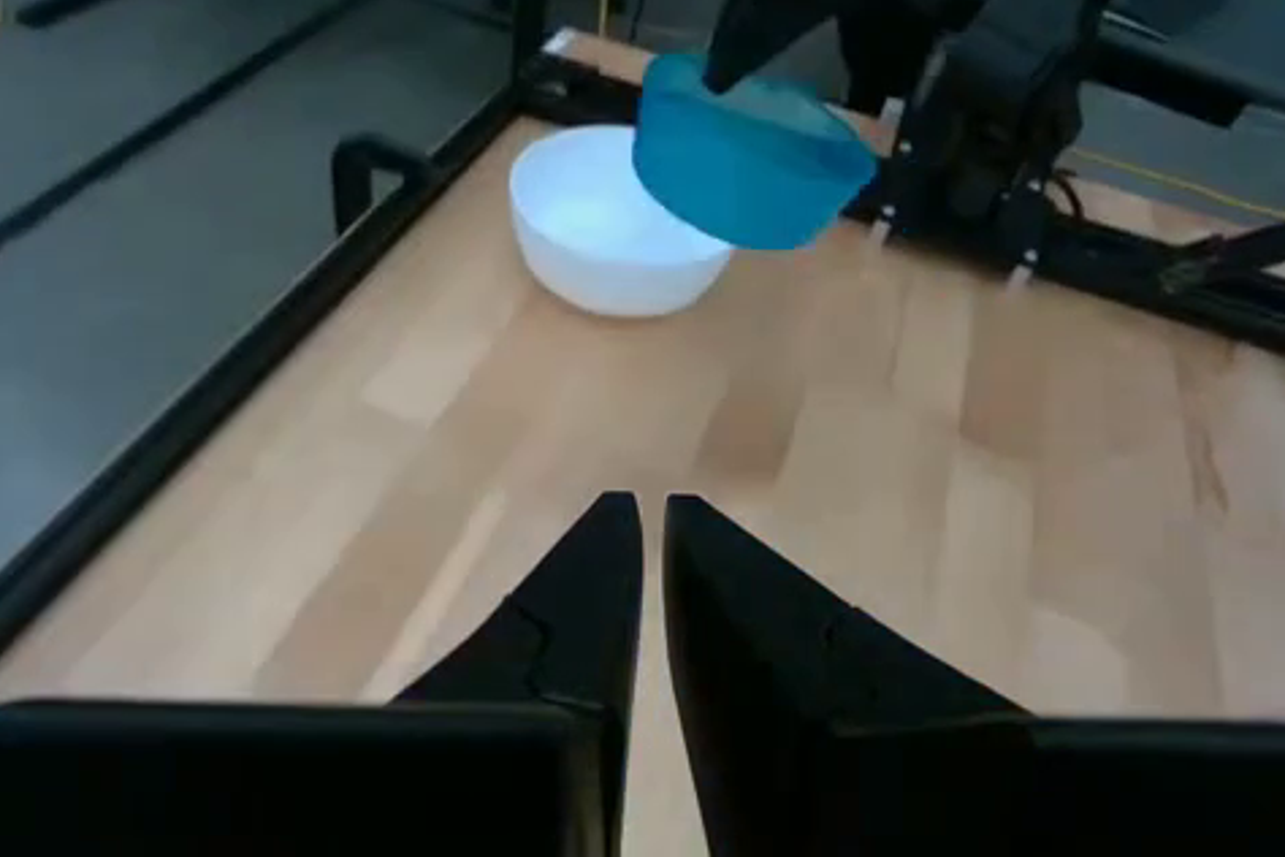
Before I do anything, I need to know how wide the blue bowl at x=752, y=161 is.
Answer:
10.4 centimeters
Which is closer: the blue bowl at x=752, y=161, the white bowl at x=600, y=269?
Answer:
the blue bowl
